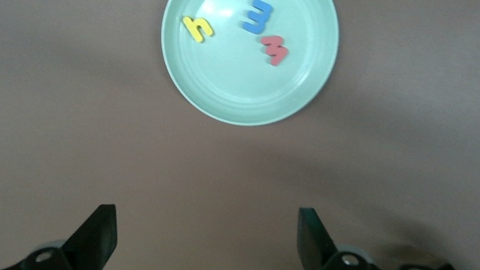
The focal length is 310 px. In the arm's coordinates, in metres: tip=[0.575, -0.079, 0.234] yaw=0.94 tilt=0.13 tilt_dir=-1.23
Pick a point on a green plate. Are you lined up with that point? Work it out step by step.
Green plate: pixel (233, 81)
Spot straight below the gripper: (231, 123)
Offset right in the picture ≈ 0.002 m
Offset up in the picture ≈ 0.047 m
Picture right, in the arm's axes = (cos(yaw), sin(yaw)) = (cos(0.94), sin(0.94)) = (0.590, 0.808)
Picture up, in the arm's axes = (-sin(yaw), cos(yaw)) = (-0.808, 0.590)
Move = offset right × picture right + offset up × picture up = 0.002 × (0.590, 0.808) + 0.047 × (-0.808, 0.590) = (-0.037, 0.029) m
Goal = tip + move = (0.575, -0.079) + (-0.037, 0.029) = (0.538, -0.050) m
Length of the move = √((-0.037)² + 0.029²) = 0.047 m
Lined up (within 0.02 m)? 0.047 ≥ 0.02, so no
